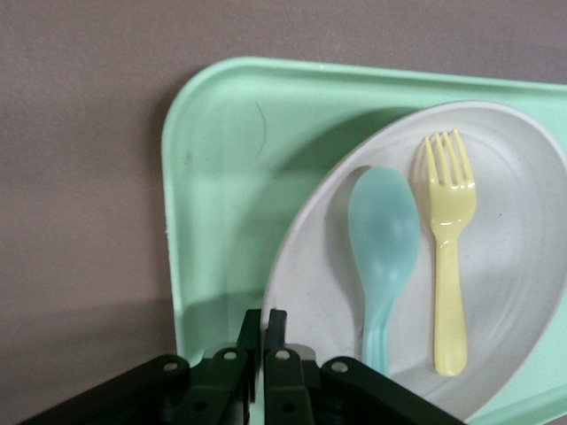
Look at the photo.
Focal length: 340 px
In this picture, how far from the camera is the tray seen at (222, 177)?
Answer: Approximately 13.3 centimeters.
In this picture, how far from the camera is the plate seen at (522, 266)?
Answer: Approximately 20.0 centimeters.
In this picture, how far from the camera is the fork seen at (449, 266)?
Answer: Approximately 18.0 centimeters.
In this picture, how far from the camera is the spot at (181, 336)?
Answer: Approximately 14.4 centimeters.
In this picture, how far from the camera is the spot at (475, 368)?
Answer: Approximately 20.8 centimeters.
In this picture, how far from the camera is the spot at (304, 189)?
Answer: Approximately 14.8 centimeters.
